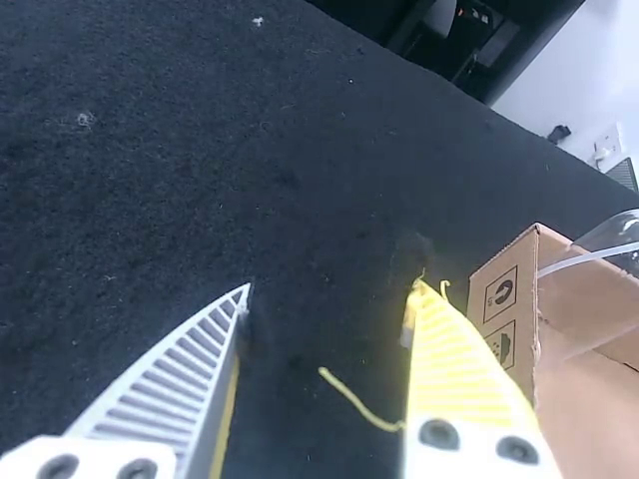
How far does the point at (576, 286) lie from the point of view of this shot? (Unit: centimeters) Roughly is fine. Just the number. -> 20
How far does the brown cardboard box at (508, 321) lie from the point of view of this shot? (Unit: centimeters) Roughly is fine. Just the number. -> 19
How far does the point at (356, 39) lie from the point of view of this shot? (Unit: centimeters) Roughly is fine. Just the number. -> 34
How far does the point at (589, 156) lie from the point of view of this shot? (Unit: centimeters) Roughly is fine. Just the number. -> 143
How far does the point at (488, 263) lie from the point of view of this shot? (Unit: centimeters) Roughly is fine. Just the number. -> 24
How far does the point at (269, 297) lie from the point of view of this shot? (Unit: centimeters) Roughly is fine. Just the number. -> 20
